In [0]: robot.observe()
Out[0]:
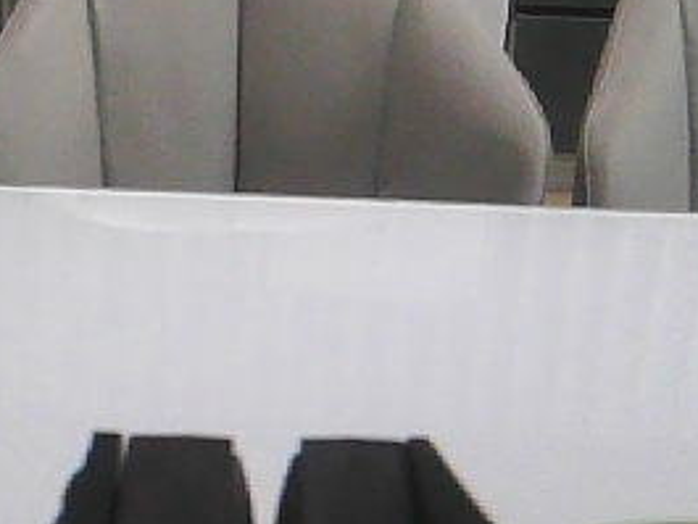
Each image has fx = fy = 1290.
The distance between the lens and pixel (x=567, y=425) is 59.1 centimetres.
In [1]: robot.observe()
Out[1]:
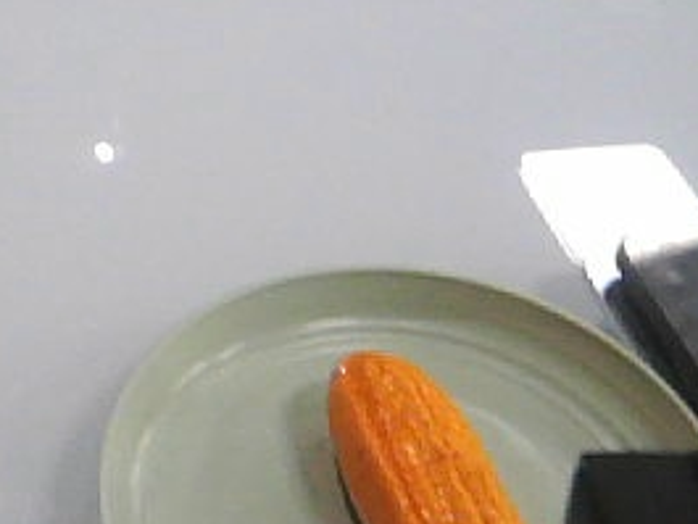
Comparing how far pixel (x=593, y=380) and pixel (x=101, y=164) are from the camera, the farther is pixel (x=101, y=164).
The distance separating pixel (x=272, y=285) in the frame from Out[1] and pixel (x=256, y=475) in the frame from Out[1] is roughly 7.2 centimetres.
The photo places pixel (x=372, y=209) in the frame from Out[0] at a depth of 86.1 centimetres.
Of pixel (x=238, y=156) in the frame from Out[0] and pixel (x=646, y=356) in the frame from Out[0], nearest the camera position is pixel (x=646, y=356) in the frame from Out[0].
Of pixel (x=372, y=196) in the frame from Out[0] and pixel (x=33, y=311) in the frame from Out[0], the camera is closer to pixel (x=33, y=311) in the frame from Out[0].
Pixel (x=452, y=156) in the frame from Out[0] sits 109.1 centimetres from the camera.
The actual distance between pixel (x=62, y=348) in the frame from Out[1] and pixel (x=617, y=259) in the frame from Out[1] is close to 20.6 centimetres.
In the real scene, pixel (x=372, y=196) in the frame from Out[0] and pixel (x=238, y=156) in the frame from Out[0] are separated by 12.8 centimetres, point to point.
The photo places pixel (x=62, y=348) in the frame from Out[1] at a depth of 45.9 centimetres.
